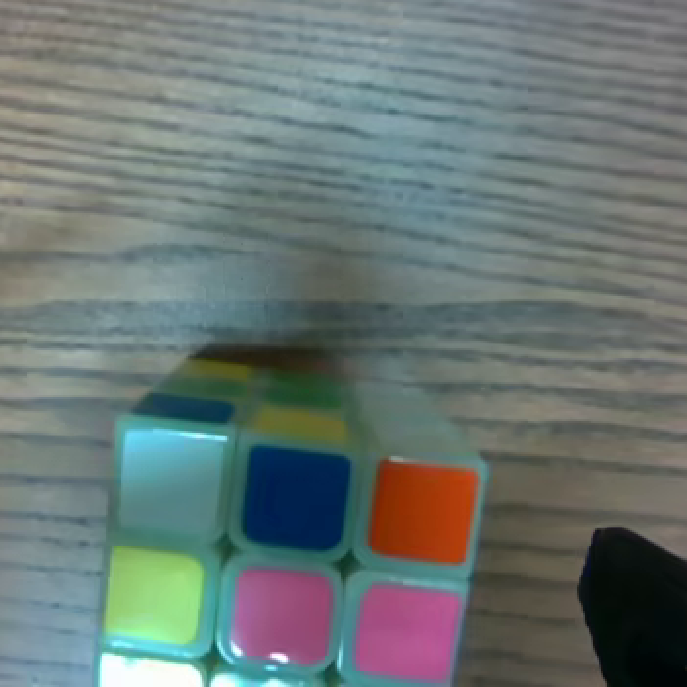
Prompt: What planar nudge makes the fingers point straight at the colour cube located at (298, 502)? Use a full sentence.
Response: To line the gripper up with the colour cube located at (298, 502), it should move 0.4 centimeters right and 0.8 centimeters up.

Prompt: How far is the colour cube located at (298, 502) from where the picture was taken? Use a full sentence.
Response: The distance from the camera to the colour cube located at (298, 502) is 9.5 centimeters.

